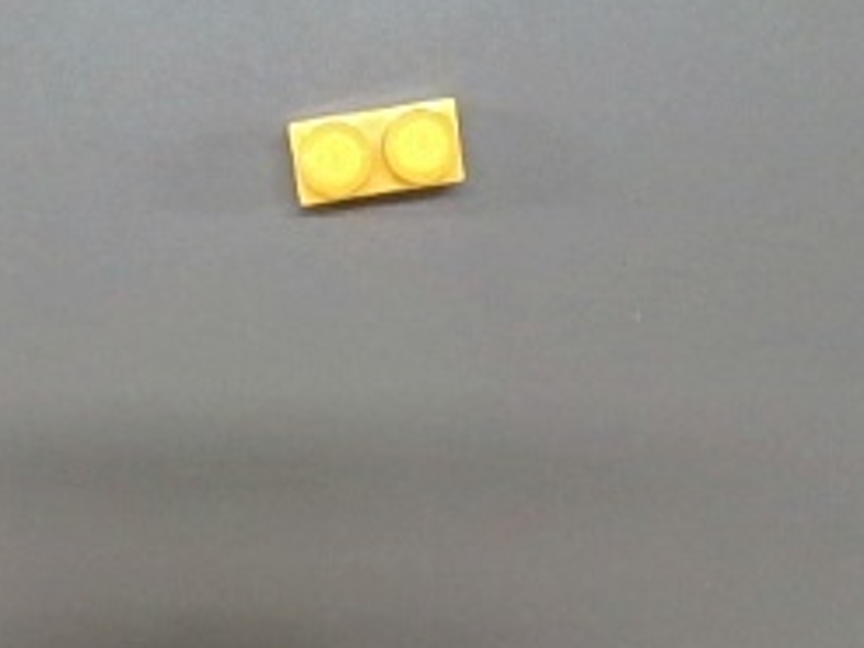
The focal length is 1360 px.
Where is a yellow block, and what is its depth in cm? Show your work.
Location: (379, 152)
Edge pixels: (296, 165), (459, 140)
Span in pixels = √((459 - 296)² + (165 - 140)²) = 165 px
True span ≈ 6.1 cm
Depth = focal length × true span / span in pixels = 1360 × 6.1 / 165 = 50.3 cm
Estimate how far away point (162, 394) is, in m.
0.543
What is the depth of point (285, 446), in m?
0.548
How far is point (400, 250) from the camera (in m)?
0.532
